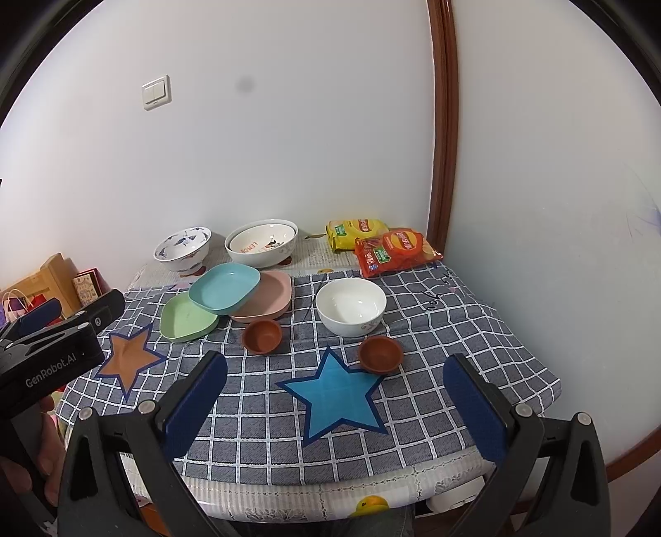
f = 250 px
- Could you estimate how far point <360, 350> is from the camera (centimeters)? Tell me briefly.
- The camera sees point <360, 350> at a depth of 38.7 cm.
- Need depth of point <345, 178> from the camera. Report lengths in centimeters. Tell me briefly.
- The z-distance from the camera to point <345, 178> is 69.0 cm.
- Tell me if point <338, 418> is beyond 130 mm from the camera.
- yes
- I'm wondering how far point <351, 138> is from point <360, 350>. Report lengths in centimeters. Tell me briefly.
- In the real scene, point <360, 350> and point <351, 138> are separated by 55.3 cm, point to point.
